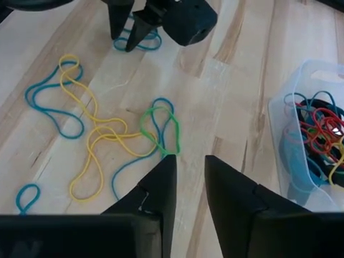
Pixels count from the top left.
For this image, determine the depth of pixel 123,121.
1: 17 centimetres
2: 29 centimetres
3: 6 centimetres
4: 10 centimetres
=> 2
How far back from the lens is pixel 248,149?
1: 31 centimetres
2: 8 centimetres
3: 63 centimetres
4: 15 centimetres
=> 1
Report the depth value at pixel 49,38.
1: 31 centimetres
2: 103 centimetres
3: 46 centimetres
4: 69 centimetres
=> 1
Report the depth value at pixel 152,162.
1: 51 centimetres
2: 27 centimetres
=> 2
need distance pixel 248,149 to pixel 227,32
1: 10 centimetres
2: 21 centimetres
=> 2
Determine whether pixel 251,154 is located at a distance greater than 20 centimetres from the camera.
1: No
2: Yes
=> 2
